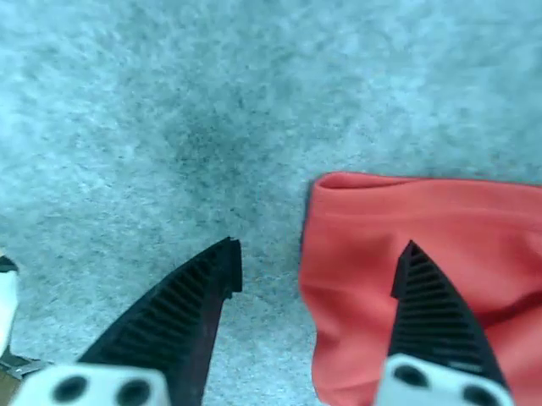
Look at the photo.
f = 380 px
Give me the direct distance from the spot at pixel (492, 380) to the spot at pixel (222, 365).
[1] 33.8 inches
[2] 7.0 inches
[3] 15.4 inches
=> [2]
What depth does the camera see the spot at pixel (222, 365) at?
[1] 12.8 inches
[2] 8.9 inches
[3] 6.2 inches
[4] 18.5 inches
=> [2]
Length of the straight line joining the spot at pixel (382, 67) and the spot at pixel (228, 316)?
[1] 3.6 inches
[2] 8.4 inches
[3] 5.5 inches
[4] 12.8 inches
=> [3]
